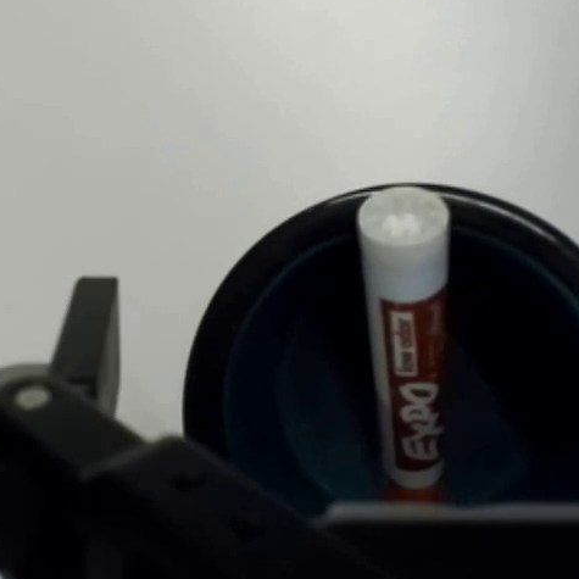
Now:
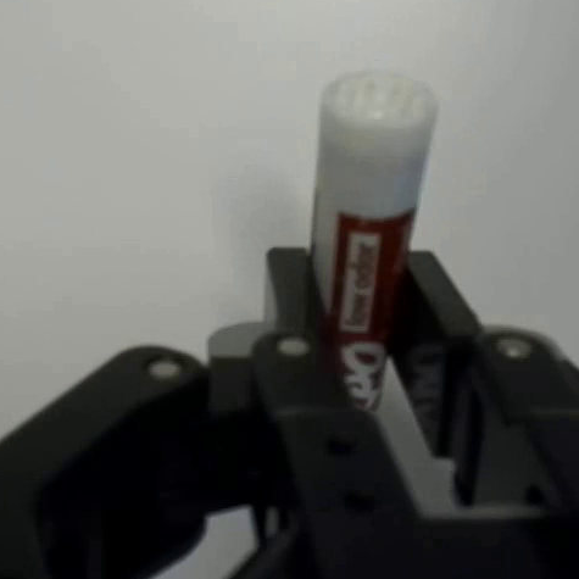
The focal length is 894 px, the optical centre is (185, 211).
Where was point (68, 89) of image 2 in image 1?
out of view
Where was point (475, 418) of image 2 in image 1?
on the gripper
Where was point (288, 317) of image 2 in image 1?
on the gripper
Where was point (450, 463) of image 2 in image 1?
on the gripper
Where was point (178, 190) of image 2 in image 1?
out of view
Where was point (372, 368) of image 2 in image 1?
on the gripper
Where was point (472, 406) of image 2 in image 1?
on the gripper
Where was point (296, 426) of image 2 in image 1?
on the gripper
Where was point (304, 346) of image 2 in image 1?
on the gripper
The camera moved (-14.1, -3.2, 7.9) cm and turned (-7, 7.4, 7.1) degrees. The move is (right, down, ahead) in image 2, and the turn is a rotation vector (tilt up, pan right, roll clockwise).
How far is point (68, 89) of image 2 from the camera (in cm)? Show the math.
Same point in image 1: out of view, so can't triangulate
Estimated depth ≈ 22.5 cm
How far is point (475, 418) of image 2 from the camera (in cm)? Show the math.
Same point in image 1: it moves with the camera, so can't triangulate
Estimated depth ≈ 12.0 cm
